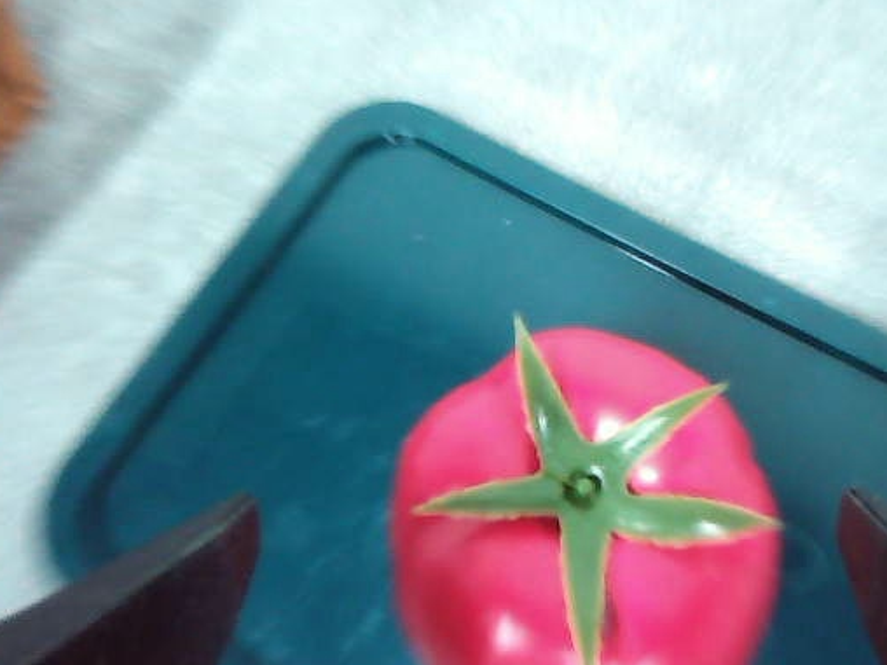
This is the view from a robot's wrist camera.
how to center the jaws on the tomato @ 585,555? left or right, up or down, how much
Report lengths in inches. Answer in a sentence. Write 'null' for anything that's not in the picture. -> Slide 0.2 in to the right and 0.3 in down.
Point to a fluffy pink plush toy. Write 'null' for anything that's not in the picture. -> null
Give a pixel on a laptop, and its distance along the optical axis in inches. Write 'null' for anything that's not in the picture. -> null
